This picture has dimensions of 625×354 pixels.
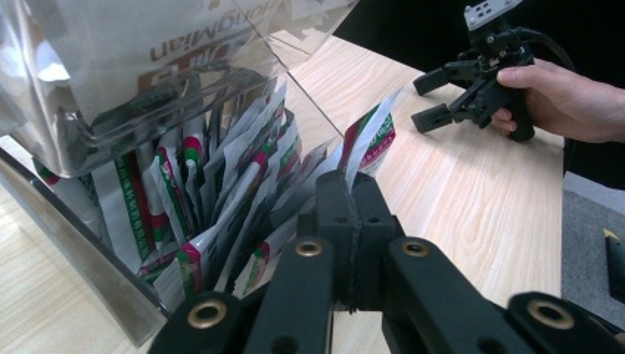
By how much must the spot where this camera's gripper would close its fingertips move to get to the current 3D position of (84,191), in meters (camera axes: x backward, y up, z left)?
(-0.013, 0.002, 0.101)

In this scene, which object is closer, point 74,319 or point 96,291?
point 96,291

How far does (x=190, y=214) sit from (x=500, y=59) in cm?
34.0

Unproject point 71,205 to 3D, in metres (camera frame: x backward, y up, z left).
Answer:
(-0.124, -0.011, 0.094)

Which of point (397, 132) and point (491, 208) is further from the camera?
point (397, 132)

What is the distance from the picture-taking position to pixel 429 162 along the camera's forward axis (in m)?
0.34

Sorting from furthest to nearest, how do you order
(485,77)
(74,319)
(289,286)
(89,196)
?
1. (485,77)
2. (74,319)
3. (89,196)
4. (289,286)

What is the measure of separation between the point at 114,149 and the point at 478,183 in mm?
324

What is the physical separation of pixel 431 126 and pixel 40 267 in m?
0.36

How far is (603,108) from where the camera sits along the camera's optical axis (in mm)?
303

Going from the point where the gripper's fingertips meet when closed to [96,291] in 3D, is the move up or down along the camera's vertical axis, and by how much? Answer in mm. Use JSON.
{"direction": "down", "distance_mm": 45}

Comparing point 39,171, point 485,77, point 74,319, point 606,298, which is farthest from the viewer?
point 606,298

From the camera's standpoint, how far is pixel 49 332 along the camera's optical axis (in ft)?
0.57

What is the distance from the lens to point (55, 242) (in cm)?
12.4

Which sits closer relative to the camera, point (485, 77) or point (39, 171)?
point (39, 171)

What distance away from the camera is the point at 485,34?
318 mm

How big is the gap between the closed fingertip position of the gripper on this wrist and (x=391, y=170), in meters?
0.22

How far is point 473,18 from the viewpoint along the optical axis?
1.044 feet

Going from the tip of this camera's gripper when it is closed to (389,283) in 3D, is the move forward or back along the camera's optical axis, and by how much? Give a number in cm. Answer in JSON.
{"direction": "back", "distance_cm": 4.0}

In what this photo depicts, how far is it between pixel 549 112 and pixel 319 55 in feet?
0.99

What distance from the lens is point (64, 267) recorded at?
0.621ft

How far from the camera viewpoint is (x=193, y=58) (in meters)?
0.09

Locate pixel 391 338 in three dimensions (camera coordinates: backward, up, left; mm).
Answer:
(-74, -37, -18)

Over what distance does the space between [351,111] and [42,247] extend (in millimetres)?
311

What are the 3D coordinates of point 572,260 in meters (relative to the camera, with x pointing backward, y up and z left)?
(-1.214, -0.318, -0.995)

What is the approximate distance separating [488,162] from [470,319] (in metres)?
0.35

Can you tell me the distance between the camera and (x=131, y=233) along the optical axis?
0.14 meters
